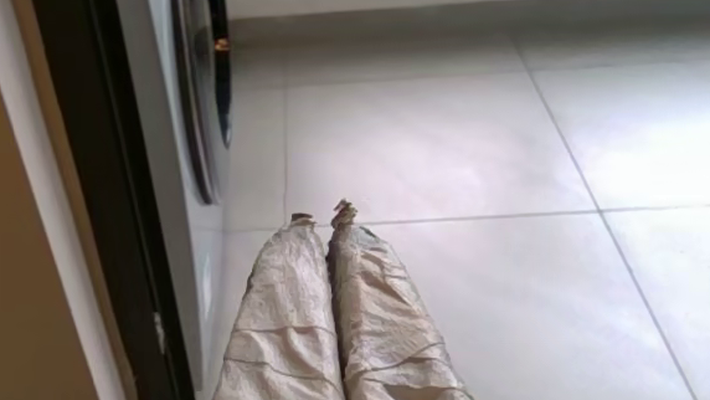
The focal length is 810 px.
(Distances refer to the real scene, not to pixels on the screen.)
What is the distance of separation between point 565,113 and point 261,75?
74.0 cm

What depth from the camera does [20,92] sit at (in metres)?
0.486

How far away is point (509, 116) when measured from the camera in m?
1.936

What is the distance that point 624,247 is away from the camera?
1587mm

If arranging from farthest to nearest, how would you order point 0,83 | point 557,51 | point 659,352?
point 557,51 → point 659,352 → point 0,83

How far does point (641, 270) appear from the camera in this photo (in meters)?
1.538

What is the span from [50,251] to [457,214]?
1.224m

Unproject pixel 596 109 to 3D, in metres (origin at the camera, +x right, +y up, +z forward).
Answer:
(0.537, 0.195, 1.940)

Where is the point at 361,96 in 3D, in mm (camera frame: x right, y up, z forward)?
(11, 244, 2019)

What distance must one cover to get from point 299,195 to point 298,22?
2.304 ft

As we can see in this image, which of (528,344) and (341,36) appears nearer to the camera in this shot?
(528,344)

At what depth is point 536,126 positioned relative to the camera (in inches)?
74.63

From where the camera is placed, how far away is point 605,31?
219.8 centimetres

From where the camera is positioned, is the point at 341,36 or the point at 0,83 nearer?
the point at 0,83

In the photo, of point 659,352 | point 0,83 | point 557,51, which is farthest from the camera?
point 557,51

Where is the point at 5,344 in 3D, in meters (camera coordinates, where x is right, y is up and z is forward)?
(-0.261, -0.107, 0.572)

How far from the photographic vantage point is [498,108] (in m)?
1.957

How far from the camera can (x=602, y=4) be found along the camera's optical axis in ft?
7.515

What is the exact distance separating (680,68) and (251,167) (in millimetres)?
1046

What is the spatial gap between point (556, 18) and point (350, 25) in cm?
53.7

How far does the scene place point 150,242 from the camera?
0.649 metres

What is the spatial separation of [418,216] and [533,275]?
263 millimetres

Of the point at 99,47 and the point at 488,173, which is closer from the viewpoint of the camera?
the point at 99,47
